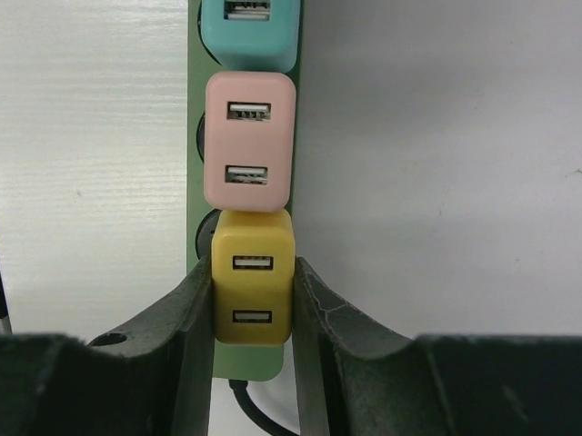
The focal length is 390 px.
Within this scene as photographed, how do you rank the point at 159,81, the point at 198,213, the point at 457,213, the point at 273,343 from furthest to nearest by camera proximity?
the point at 457,213 → the point at 159,81 → the point at 198,213 → the point at 273,343

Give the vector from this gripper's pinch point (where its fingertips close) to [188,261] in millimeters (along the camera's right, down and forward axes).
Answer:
(-29, 1, 16)

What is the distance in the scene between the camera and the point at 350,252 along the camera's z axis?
8.16 inches

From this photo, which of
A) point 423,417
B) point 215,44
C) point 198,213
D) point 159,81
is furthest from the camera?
point 159,81

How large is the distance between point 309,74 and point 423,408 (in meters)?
0.172

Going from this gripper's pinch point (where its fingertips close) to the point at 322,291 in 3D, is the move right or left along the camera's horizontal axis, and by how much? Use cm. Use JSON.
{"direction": "right", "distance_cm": 2.3}

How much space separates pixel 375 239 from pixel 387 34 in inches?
3.84

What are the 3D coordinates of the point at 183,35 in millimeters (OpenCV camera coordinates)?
(-50, -85, 178)

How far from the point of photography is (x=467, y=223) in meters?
0.206

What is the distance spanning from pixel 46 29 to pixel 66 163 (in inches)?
2.48

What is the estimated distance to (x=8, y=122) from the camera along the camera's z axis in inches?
7.27

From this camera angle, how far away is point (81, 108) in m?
0.184

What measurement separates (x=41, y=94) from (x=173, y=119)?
6.6 cm

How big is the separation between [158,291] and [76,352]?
18.4 centimetres

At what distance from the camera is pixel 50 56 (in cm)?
17.8

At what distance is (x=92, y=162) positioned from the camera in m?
0.191

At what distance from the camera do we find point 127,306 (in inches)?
8.34

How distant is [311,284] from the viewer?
11.2cm

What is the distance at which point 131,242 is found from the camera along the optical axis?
20.2cm

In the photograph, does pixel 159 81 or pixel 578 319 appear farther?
pixel 578 319

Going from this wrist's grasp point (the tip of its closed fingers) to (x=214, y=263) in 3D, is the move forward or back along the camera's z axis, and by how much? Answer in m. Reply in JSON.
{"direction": "back", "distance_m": 0.031}

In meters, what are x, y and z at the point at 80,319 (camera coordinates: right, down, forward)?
(-0.120, 0.058, 0.213)

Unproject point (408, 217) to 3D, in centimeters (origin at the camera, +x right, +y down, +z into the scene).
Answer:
(5.9, 0.0, 20.4)

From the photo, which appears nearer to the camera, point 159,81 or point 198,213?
point 198,213

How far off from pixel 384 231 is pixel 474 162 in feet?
0.176

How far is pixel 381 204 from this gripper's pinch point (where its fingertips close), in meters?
0.083
